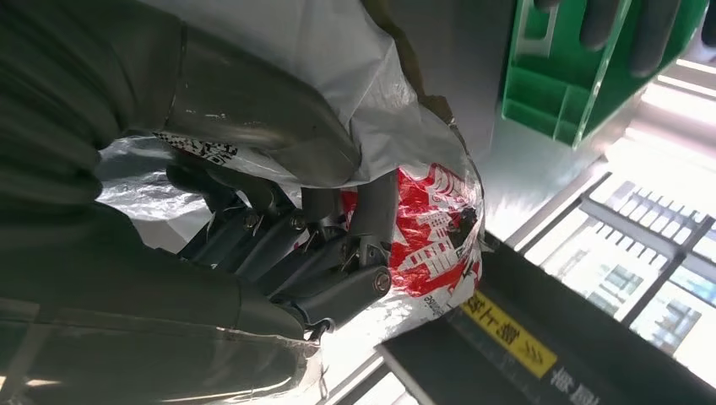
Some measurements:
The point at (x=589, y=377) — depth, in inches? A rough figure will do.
Close to 9 in.

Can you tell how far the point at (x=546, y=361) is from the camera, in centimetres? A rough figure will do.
It's about 24 cm away.

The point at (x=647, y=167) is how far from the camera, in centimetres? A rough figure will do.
Around 211 cm.

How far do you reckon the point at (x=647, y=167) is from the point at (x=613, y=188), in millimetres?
It comes to 316 mm.

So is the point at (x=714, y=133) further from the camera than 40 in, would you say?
yes

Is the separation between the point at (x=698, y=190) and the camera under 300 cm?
yes

